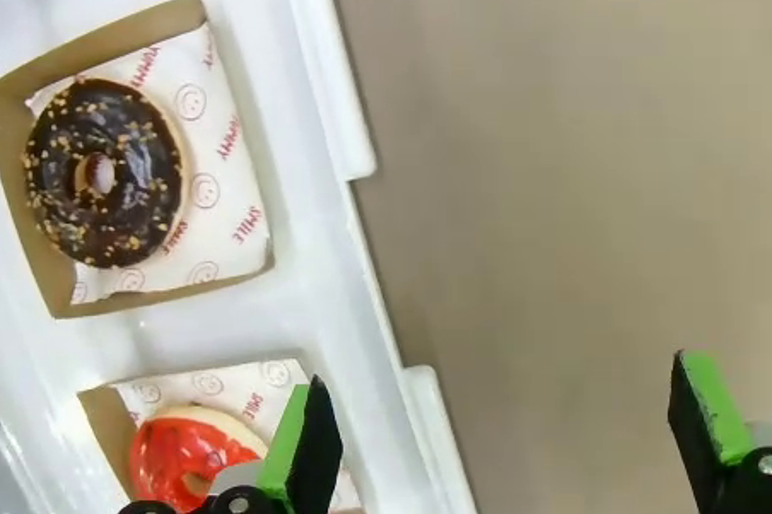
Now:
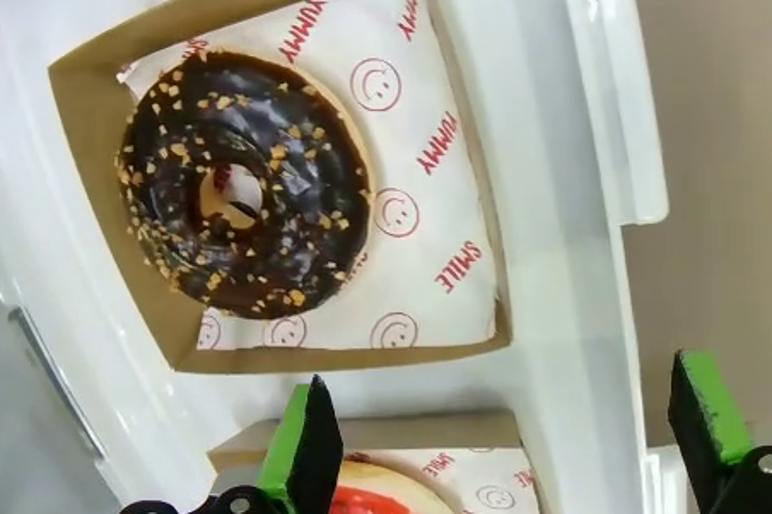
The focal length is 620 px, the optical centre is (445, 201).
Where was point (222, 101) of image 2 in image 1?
[91, 107]
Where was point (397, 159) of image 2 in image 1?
[204, 152]
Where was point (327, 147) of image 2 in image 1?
[154, 135]
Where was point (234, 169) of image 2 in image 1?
[99, 166]
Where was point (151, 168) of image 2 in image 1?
[45, 154]
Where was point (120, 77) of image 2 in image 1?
[27, 102]
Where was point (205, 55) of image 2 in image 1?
[83, 81]
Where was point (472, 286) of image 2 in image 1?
[255, 237]
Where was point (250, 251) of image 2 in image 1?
[104, 209]
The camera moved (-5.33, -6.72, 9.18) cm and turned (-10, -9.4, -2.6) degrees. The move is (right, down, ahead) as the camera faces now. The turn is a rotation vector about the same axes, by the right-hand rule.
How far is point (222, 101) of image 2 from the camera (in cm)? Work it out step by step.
Same point in image 1: (91, 107)
Lens distortion: too large to triangulate
Depth by eye ≈ 18.1 cm
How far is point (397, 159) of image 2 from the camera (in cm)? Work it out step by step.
Same point in image 1: (204, 152)
Lens distortion: too large to triangulate
Depth by eye ≈ 21.0 cm
